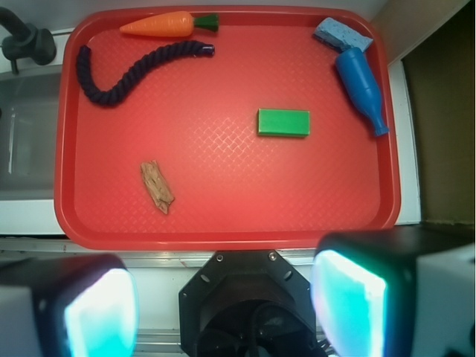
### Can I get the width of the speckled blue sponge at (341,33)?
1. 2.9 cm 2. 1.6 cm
1.

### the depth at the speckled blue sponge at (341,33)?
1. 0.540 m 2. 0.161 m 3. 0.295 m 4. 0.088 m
3.

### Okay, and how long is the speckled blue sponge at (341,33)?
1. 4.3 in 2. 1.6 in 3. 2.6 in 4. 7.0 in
3.

